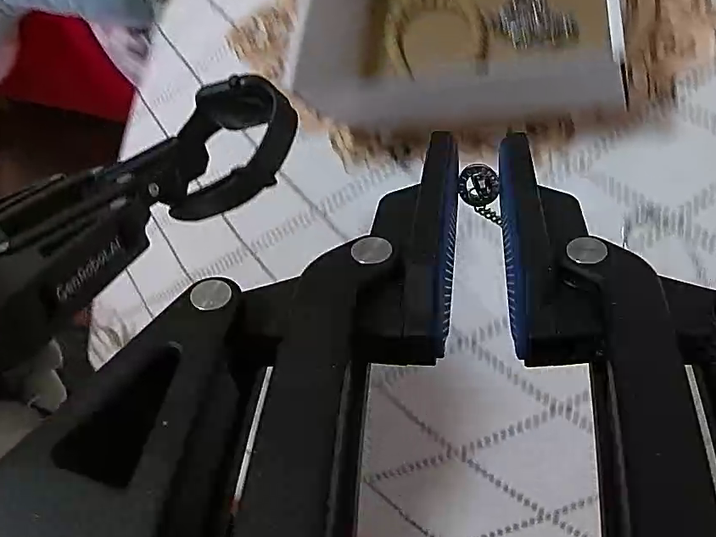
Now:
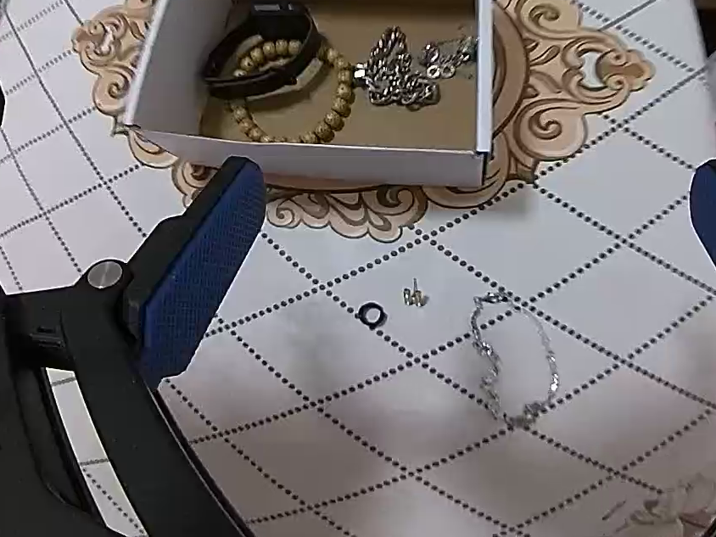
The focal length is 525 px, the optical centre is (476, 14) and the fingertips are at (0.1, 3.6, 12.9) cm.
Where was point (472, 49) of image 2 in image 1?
out of view
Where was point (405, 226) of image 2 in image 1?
[553, 151]
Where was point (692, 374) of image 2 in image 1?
out of view
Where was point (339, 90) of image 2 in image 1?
[482, 40]
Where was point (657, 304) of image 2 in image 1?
out of view
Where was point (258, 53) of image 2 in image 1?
[403, 22]
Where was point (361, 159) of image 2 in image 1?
[508, 91]
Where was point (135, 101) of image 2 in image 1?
[291, 79]
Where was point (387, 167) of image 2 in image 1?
[533, 95]
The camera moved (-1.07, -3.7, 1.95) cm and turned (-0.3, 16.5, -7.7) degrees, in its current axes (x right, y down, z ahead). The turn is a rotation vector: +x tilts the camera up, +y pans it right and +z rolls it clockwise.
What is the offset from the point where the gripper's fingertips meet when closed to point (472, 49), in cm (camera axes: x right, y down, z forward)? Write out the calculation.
In image 1: out of view, so can't triangulate
Depth ~ 30.8 cm
Right of the camera = (x - centre x) * depth / focal length = (472 - 476) * 30.8 / 525 = -0.2 cm
Down from the camera = (y - centre y) * depth / focal length = (49 - 14) * 30.8 / 525 = 2.1 cm
From the fingertips = (right, down, depth) - fingertips = (-0.2, 2.1, 30.8) - (0.1, 3.6, 12.9) = (-0.3, -1.5, 17.9) cm
Would closing now pinch that exact spot? no
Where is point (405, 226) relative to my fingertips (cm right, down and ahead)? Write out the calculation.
In image 1: (553, 151)
Lens distortion: too large to triangulate
Depth ~ 26.1 cm
Right of the camera ~ -3.8 cm
Down from the camera ~ 11.3 cm
From the fingertips = (right, down, depth) - fingertips = (-3.8, 11.3, 26.1) - (0.1, 3.6, 12.9) = (-3.9, 7.7, 13.2) cm
Would closing now pinch that exact spot? no
